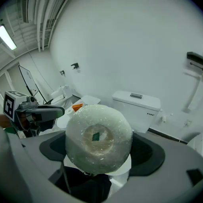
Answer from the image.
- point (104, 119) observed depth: 3.4 in
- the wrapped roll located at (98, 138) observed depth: 3.3 in
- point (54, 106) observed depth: 5.9 in
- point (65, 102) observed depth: 60.4 in
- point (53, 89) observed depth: 93.8 in
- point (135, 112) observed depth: 16.3 in
